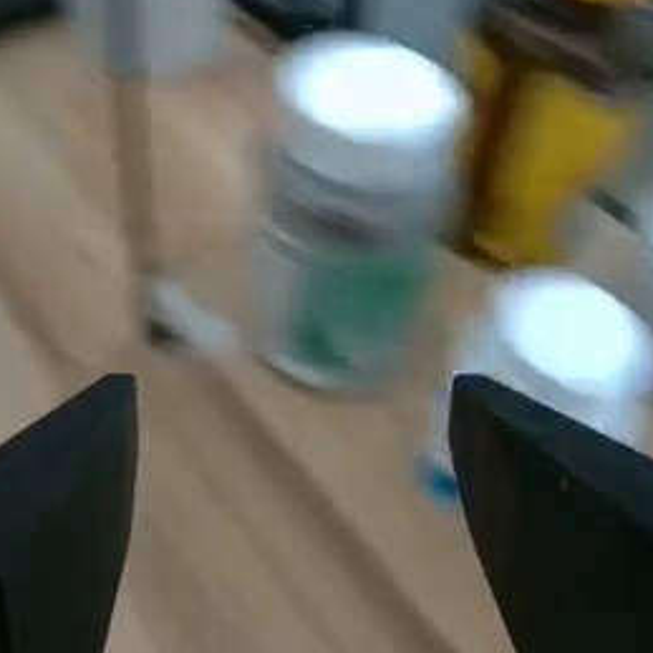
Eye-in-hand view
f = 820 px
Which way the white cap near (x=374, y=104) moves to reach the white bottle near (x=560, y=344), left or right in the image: right.
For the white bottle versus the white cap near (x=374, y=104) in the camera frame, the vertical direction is down.
